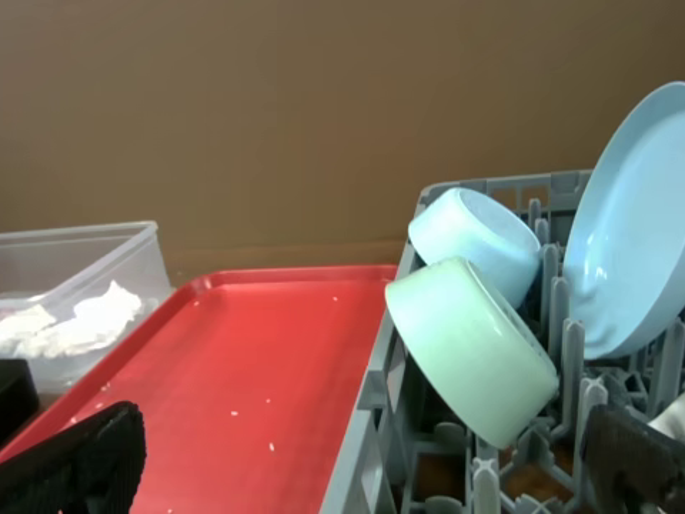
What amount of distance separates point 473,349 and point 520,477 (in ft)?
0.367

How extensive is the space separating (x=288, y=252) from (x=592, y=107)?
17.10 inches

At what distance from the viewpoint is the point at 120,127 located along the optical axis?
27.37 inches

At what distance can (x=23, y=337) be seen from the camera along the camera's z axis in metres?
0.437

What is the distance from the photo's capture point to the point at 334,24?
556 mm

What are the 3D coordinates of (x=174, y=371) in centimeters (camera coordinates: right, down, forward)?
(-16.0, 11.0, 45.1)

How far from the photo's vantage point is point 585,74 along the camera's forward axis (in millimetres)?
508

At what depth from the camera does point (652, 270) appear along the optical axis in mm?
293

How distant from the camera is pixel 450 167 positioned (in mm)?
595

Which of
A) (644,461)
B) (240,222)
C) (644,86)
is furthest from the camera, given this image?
(240,222)

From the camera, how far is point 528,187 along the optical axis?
0.489m

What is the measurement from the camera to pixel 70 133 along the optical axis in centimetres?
72.2

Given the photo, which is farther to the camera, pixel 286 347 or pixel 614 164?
pixel 286 347

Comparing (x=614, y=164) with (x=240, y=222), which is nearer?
(x=614, y=164)

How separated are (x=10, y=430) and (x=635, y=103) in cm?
70.7

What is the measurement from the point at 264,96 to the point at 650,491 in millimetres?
619

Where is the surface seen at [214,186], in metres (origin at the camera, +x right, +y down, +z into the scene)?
(-0.189, -0.105, 0.697)

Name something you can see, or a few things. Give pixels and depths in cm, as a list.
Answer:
- flat red tray (240, 356): 45.5 cm
- blue plate (654, 214): 31.4 cm
